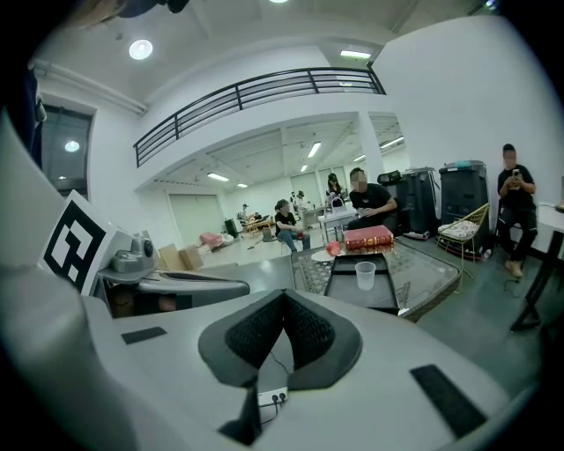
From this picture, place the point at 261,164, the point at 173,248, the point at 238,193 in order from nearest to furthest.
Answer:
the point at 173,248 → the point at 261,164 → the point at 238,193

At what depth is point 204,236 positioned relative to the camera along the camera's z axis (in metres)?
4.89

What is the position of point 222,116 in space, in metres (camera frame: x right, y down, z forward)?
(-1.222, -2.189, 2.119)

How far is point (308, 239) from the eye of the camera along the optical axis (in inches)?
103.29

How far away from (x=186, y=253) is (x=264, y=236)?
8.779ft

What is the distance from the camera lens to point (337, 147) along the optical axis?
4.04m

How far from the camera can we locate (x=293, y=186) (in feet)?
18.28

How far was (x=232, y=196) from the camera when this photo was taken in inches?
223.93

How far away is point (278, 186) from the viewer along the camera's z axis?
5.62 metres

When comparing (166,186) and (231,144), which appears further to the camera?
(166,186)

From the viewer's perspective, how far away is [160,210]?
3.10m

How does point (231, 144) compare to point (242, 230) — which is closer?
point (231, 144)

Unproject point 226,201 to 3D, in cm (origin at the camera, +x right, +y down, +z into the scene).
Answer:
(-255.1, -107.3, 574.9)

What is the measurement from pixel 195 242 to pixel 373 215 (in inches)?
210.81

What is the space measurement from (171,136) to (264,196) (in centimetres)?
399.9

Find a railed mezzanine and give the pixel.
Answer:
(263, 89)

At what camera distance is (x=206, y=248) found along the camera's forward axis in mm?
4686

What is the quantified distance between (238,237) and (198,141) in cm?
450.9
